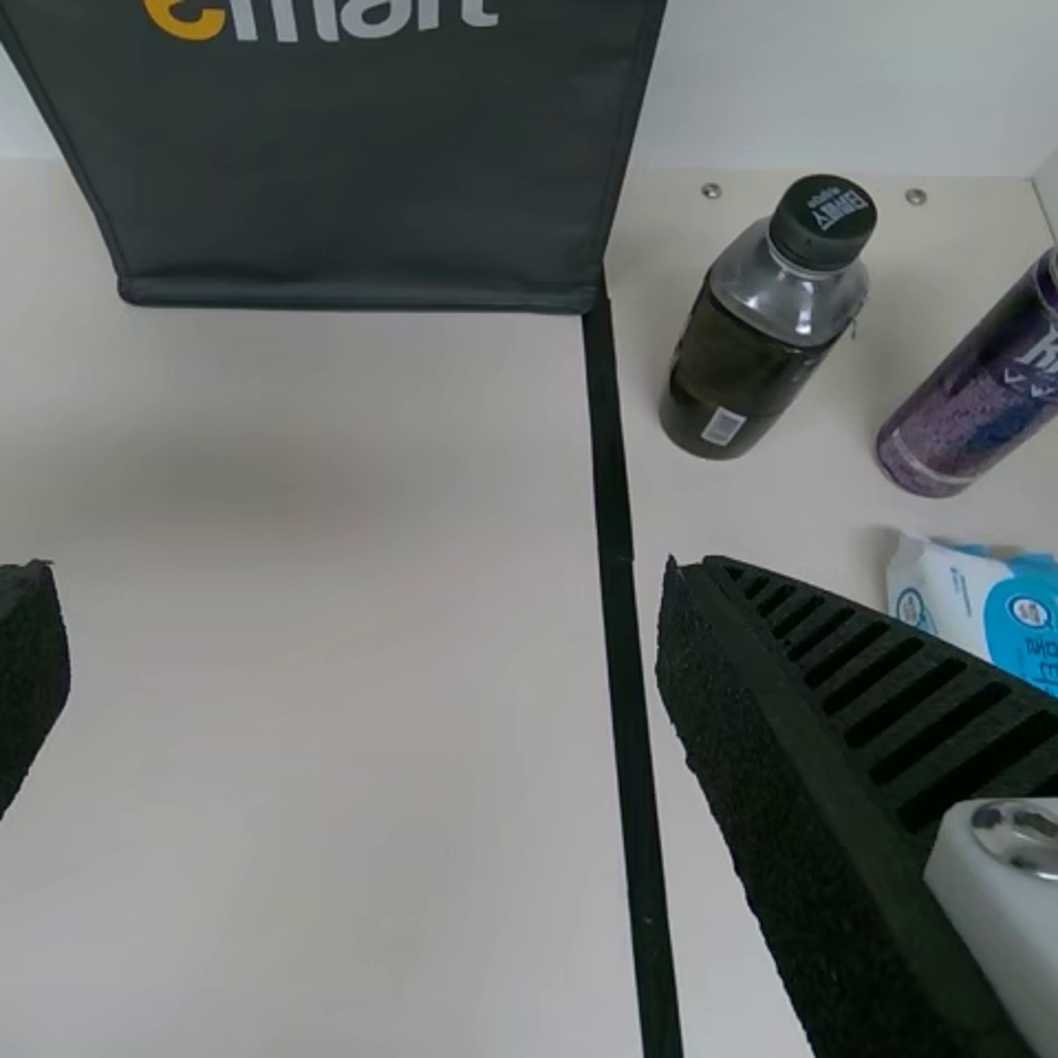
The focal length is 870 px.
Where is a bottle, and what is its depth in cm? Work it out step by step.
Pixel: (783, 292)
Opposite edges: (710, 271), (823, 356)
Apparent span = √((823 − 710)² + (356 − 271)²) = 141 px
Actual span ≈ 6.7 cm
Distance from the camera = focal length × actual span / apparent span = 870 × 6.7 / 141 = 41.3 cm
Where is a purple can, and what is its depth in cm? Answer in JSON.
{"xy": [1052, 340], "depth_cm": 37.7}
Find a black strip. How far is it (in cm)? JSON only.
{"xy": [655, 981], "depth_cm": 39.0}
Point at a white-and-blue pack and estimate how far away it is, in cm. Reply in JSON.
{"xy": [1012, 611], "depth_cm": 42.2}
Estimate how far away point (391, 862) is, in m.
0.41
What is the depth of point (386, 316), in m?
0.55
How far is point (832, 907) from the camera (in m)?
0.07
